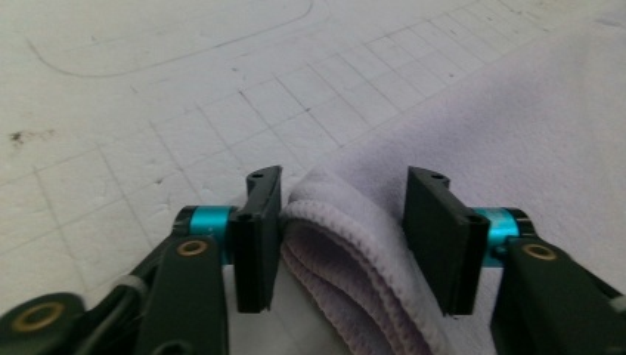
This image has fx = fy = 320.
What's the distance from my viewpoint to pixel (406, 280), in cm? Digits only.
7.8

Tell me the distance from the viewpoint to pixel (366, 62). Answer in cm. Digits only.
17.0

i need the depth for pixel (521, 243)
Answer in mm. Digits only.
70

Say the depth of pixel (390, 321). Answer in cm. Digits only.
8.0

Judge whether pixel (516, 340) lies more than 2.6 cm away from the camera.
yes

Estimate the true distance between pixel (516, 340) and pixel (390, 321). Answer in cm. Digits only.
2.7

